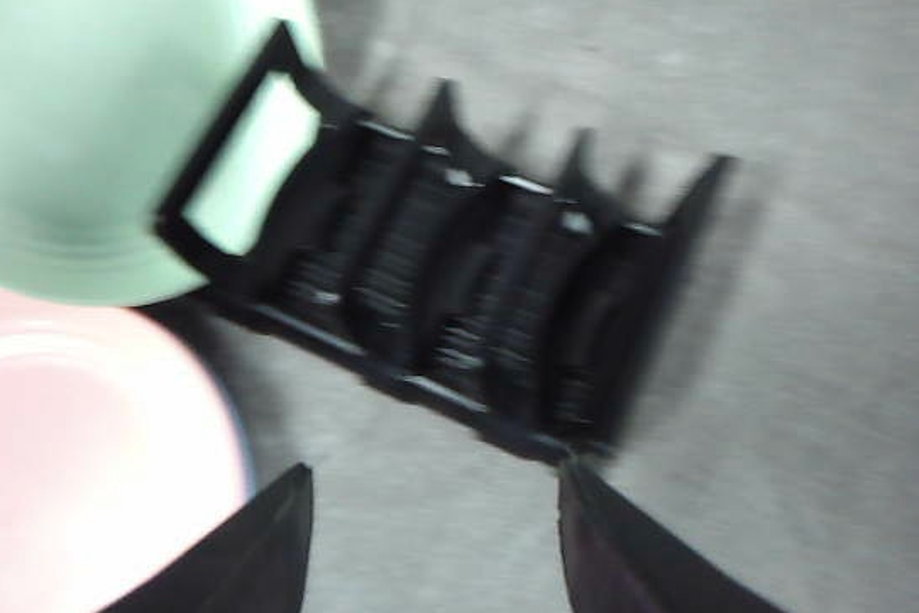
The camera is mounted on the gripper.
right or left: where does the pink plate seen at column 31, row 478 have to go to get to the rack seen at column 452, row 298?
Right.
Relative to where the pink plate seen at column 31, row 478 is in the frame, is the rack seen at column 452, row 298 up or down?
Up.
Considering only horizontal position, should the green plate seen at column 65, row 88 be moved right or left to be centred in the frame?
Right.
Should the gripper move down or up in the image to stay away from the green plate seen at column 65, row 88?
Down.
